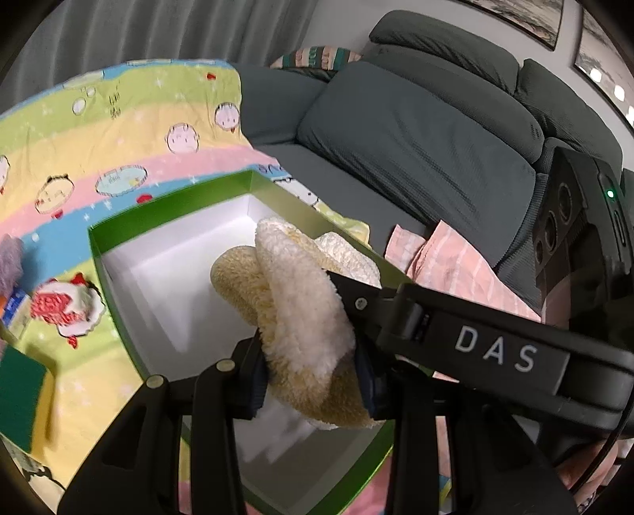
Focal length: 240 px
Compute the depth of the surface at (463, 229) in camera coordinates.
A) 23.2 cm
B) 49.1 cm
B)
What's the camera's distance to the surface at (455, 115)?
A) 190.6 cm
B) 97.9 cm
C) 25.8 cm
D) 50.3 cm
D)
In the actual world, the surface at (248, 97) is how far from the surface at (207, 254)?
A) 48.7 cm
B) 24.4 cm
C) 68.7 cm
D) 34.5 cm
A)
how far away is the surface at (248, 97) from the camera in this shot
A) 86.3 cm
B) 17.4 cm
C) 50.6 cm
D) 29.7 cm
C)
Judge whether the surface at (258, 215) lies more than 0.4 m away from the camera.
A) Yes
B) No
B)
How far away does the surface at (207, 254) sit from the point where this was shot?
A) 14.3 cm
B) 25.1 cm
B)
